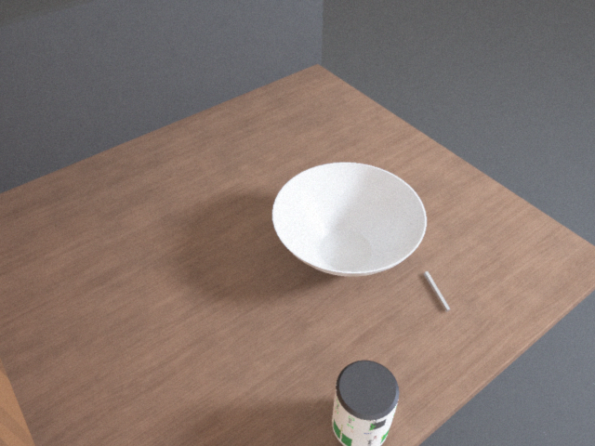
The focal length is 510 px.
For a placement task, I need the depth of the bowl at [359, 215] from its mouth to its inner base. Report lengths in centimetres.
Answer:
approx. 9.1 cm
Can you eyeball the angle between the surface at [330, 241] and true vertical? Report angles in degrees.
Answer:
approx. 90°
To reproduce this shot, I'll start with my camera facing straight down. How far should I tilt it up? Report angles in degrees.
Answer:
approx. 43°
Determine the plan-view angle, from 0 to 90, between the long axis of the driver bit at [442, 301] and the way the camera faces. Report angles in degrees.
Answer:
approx. 16°
